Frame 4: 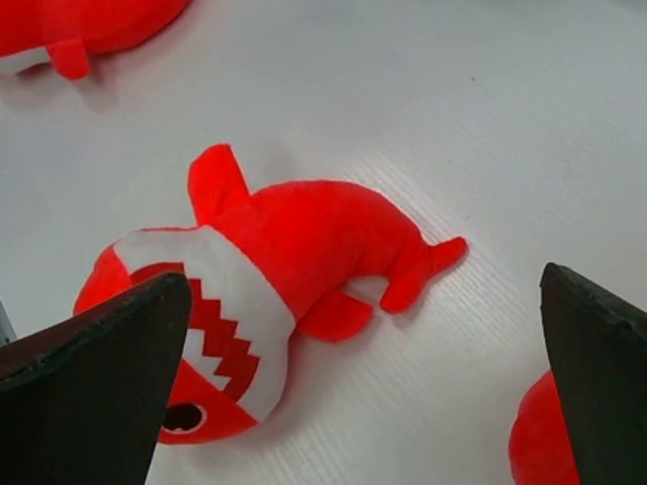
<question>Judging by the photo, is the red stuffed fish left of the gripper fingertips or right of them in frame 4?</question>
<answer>Left</answer>
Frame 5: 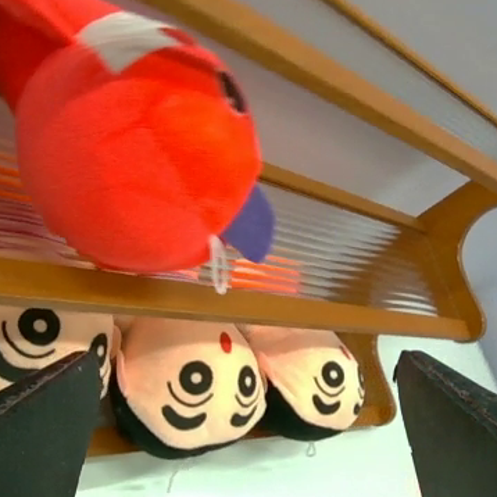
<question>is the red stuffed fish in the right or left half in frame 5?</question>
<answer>Left</answer>
